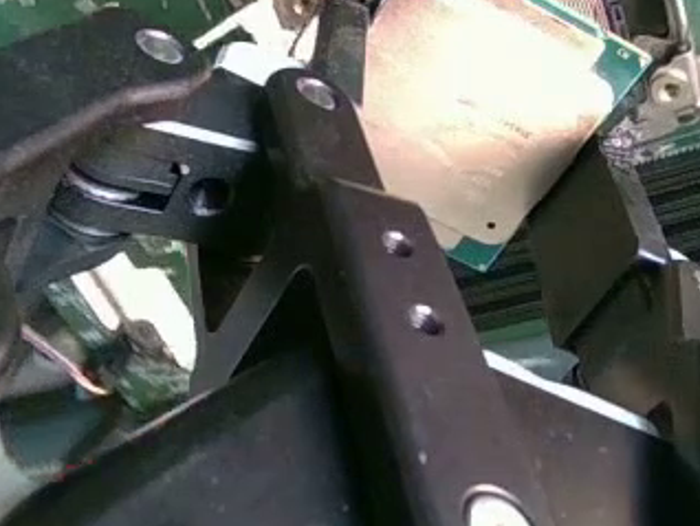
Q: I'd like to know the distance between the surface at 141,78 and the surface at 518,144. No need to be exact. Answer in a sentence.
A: It comes to 0.07 meters.
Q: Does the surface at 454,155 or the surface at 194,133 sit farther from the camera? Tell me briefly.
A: The surface at 454,155, by depth.
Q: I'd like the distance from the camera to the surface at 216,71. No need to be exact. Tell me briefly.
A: 0.11 meters from the camera.
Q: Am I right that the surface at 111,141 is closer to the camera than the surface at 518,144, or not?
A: yes
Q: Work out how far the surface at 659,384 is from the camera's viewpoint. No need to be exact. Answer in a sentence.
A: It's 0.10 meters away.
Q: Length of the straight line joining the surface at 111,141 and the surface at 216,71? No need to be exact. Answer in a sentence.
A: I get 0.02 meters.
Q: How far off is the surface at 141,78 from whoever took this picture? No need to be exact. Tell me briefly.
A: Close to 0.10 meters.
